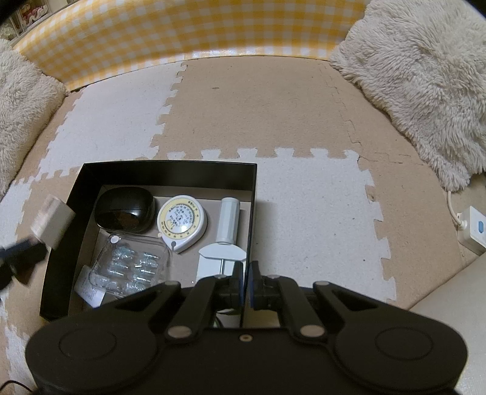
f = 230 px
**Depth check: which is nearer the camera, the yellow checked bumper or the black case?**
I'd say the black case.

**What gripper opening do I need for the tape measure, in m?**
Roughly 0.053 metres.

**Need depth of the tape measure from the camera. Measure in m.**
Looks like 0.220 metres.

